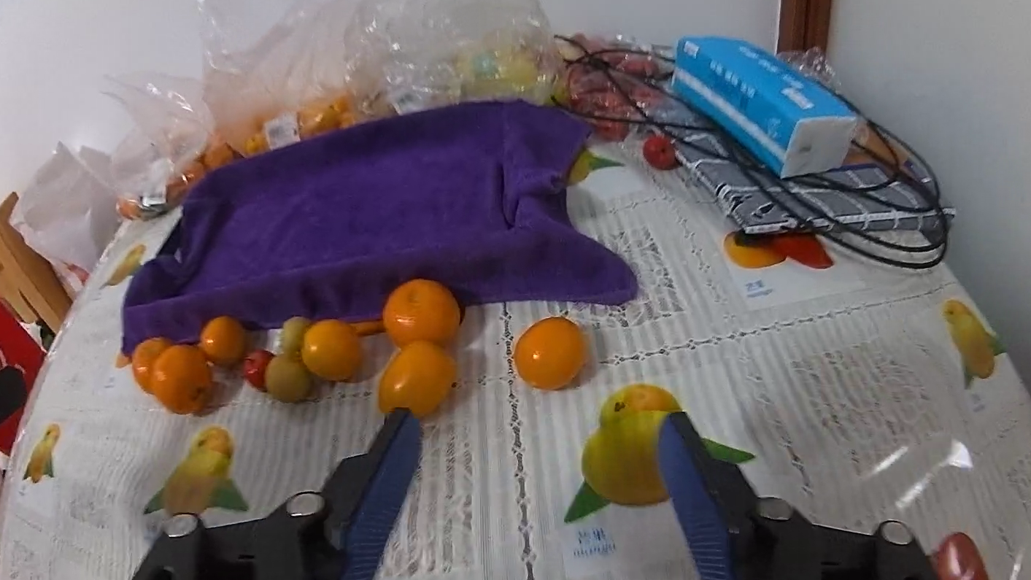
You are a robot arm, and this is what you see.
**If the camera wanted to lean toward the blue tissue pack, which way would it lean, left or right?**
Right.

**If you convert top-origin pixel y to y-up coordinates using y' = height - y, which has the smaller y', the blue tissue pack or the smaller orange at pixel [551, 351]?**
The smaller orange.

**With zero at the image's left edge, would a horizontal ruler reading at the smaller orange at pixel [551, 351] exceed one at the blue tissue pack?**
No.

